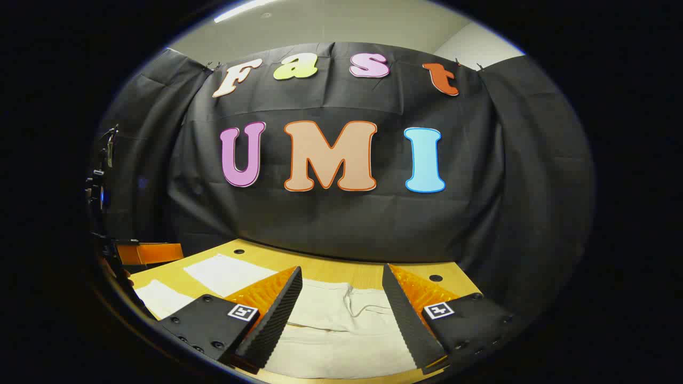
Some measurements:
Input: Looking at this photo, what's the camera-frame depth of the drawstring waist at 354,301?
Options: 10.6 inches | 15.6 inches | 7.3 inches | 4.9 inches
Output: 15.6 inches
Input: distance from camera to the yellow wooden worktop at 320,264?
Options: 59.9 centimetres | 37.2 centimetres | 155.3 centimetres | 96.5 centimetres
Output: 59.9 centimetres
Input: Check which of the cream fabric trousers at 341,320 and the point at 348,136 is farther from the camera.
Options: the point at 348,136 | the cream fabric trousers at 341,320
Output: the point at 348,136
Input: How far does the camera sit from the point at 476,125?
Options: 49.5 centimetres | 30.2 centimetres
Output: 49.5 centimetres
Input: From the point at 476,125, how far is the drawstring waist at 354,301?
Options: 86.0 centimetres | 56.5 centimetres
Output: 86.0 centimetres
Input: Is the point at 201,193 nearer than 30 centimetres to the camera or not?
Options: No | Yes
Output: No
